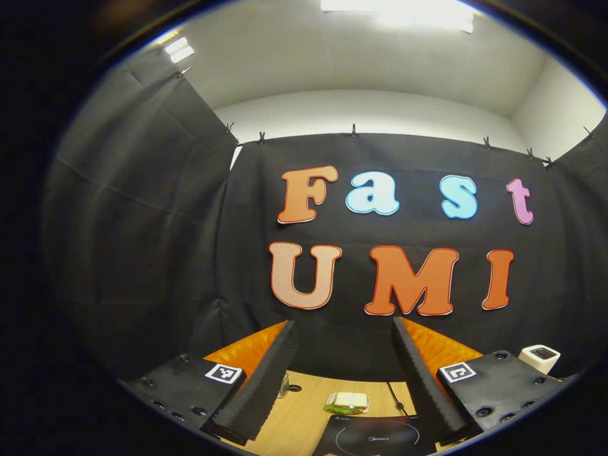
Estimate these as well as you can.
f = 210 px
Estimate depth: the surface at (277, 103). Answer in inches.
Approx. 81.9 inches

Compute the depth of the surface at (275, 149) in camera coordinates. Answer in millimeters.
Approx. 1039 millimeters

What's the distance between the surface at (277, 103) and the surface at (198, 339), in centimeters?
Approx. 271.1 centimeters

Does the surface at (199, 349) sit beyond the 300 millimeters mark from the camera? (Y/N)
Y

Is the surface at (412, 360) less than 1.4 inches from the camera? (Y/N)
N

